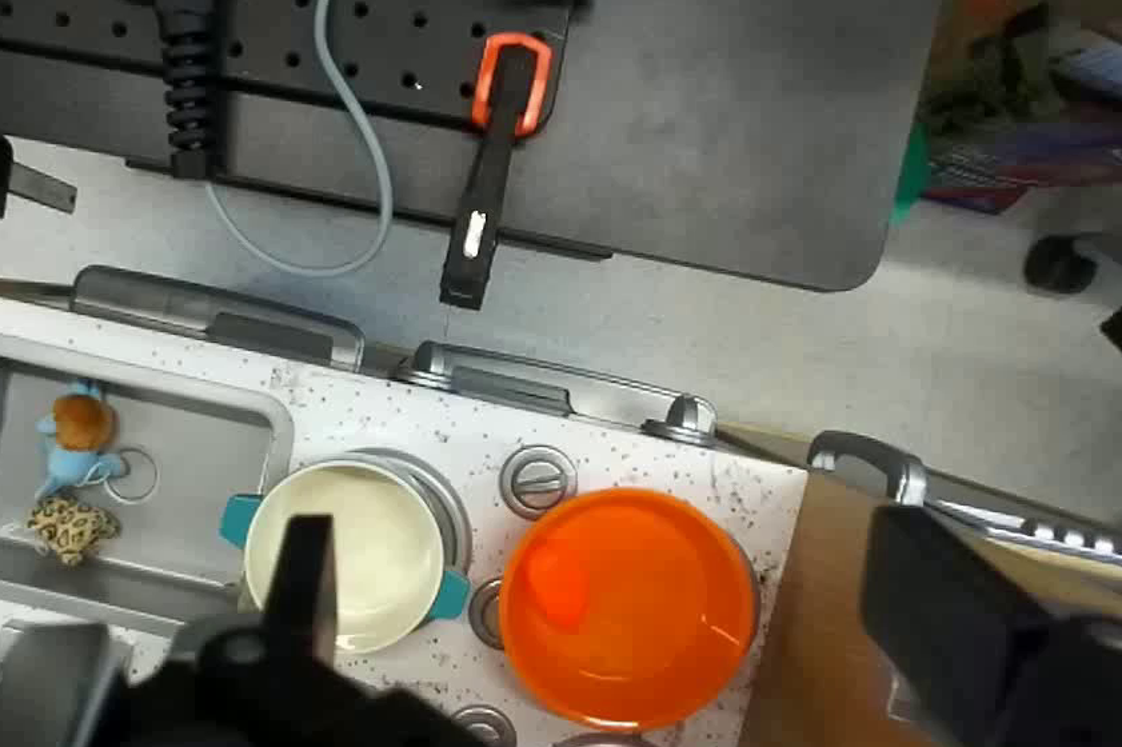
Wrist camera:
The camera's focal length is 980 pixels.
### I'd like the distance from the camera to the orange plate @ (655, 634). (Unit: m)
0.674 m, roughly.

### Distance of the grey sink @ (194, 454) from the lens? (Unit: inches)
The grey sink @ (194, 454) sits about 29.3 in away.

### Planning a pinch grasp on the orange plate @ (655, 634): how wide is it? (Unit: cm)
Just about 16.8 cm.

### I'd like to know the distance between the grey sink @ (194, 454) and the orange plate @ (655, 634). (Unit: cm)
Approximately 36.4 cm.

